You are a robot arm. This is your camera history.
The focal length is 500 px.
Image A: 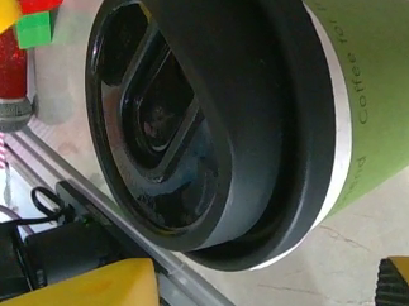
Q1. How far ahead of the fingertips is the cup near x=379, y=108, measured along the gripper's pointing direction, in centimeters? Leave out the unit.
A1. 4.0

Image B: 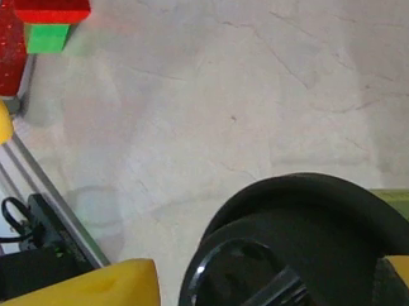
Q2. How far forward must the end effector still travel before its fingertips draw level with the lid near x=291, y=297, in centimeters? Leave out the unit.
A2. 1.6

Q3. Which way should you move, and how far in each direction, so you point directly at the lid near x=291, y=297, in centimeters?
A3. right 0.6, down 2.2

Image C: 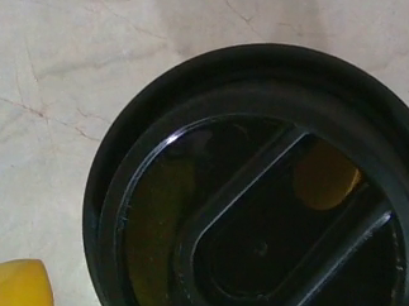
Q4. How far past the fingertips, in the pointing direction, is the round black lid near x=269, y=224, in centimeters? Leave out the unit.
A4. 1.8

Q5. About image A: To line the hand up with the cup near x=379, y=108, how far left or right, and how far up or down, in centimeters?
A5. right 2.7, up 1.7

